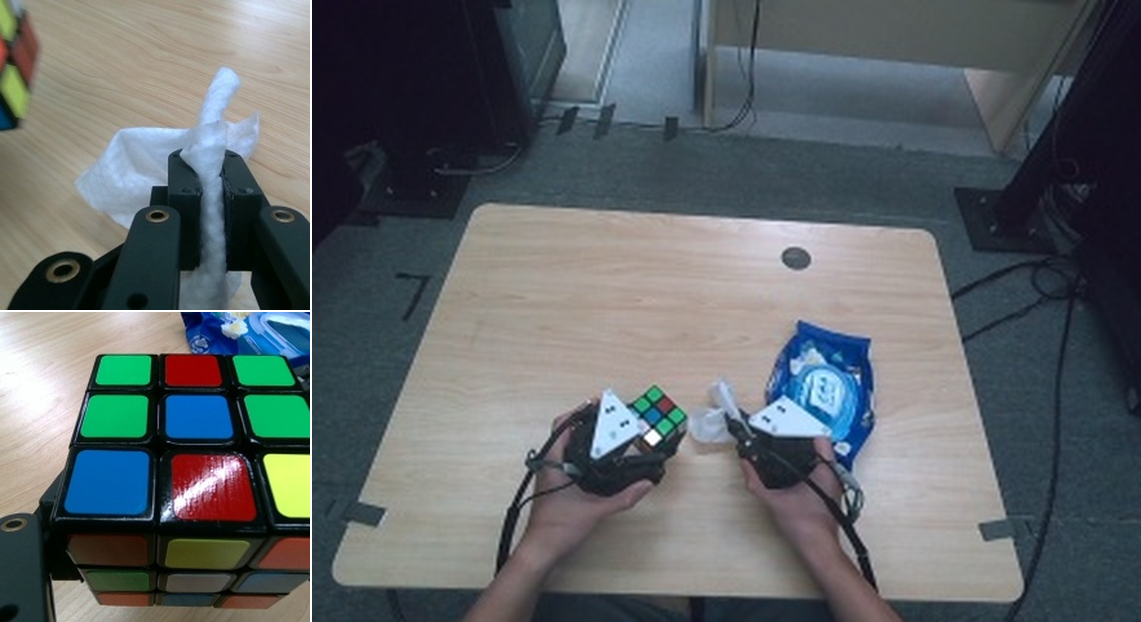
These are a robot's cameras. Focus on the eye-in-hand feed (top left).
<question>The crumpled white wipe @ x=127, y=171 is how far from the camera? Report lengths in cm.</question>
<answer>Close to 12.3 cm.</answer>
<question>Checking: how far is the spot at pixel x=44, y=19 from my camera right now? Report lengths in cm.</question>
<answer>I'd estimate 29.8 cm.</answer>
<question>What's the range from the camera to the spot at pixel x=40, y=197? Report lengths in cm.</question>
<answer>15.1 cm from the camera.</answer>
